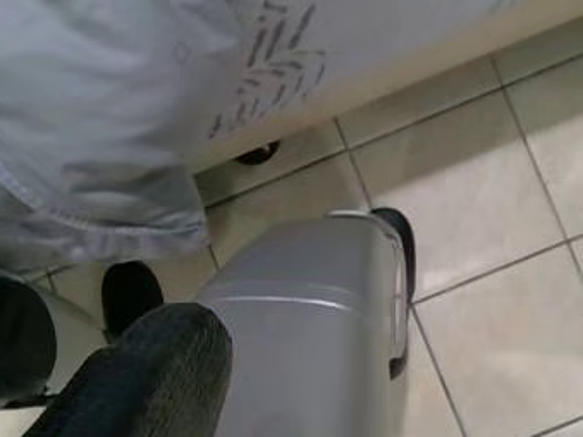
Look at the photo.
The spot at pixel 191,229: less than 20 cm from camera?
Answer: no
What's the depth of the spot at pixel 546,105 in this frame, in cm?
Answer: Maybe 67.1 cm.
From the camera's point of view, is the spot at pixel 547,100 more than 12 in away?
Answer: yes
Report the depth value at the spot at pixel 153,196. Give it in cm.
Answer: The depth is 40.4 cm.
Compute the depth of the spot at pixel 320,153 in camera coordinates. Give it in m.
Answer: About 0.696 m.
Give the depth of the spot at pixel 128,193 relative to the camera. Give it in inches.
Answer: About 15.1 in.
